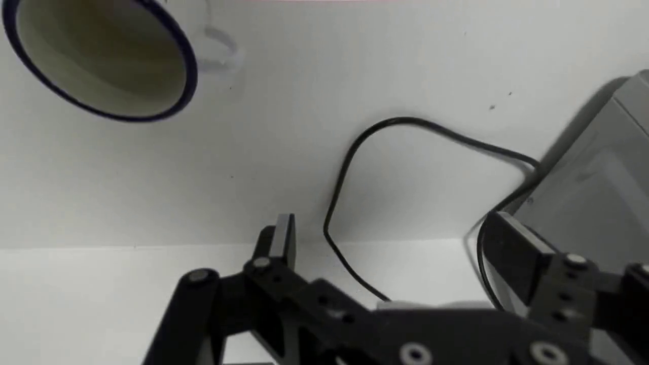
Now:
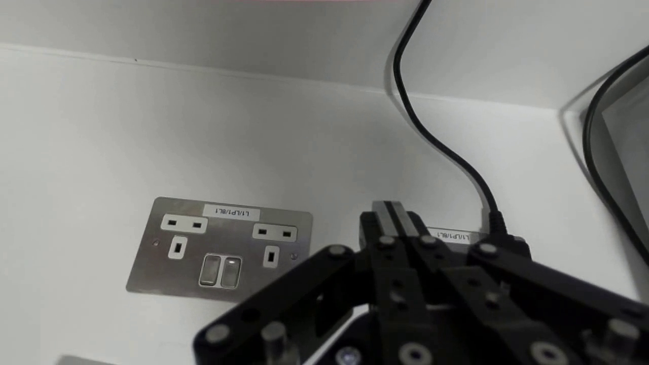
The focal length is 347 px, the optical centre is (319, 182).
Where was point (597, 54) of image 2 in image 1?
[466, 208]
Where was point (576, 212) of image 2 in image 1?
hidden
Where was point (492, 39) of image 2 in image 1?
[388, 210]
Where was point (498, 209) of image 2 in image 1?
hidden
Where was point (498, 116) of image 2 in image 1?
[413, 250]
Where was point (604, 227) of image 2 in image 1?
hidden
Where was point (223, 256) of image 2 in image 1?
out of view
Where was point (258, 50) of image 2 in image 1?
[225, 232]
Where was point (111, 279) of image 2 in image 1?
out of view
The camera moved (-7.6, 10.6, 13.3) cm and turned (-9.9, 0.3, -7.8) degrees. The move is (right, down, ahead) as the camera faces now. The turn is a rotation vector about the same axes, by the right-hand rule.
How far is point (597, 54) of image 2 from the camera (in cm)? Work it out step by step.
In image 1: (466, 208)
Lens distortion: small
With the camera's turn undone = (466, 208) rotated by (9.9, -0.3, 7.8) degrees = (463, 168)
Parallax in x = 463 - 597 = -134 px
Pixels from centre = 463 - 319 = 144 px
Depth = (focal length * move right - pixels from centre * move ahead) / parallax = (347 * (-7.6) - 144 * 13.3) / (-134) = (-2637.2 - 1915.2) / (-134) = -4552.4 / (-134) = 34.0 cm
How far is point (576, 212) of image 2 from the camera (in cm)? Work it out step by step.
In image 1: hidden, so can't triangulate
Estimated depth ~ 35.5 cm
